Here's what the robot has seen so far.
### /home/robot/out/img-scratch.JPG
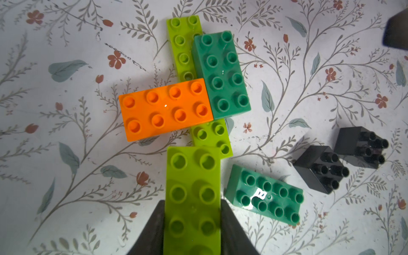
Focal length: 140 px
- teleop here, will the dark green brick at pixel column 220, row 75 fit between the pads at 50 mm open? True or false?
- true
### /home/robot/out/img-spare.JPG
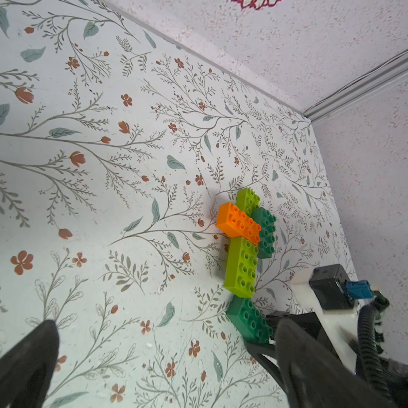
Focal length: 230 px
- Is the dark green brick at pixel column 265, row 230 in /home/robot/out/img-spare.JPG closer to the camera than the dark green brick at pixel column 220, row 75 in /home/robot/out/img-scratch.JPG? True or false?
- false
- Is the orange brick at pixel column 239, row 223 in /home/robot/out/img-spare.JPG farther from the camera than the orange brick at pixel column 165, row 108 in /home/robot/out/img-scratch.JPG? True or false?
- true
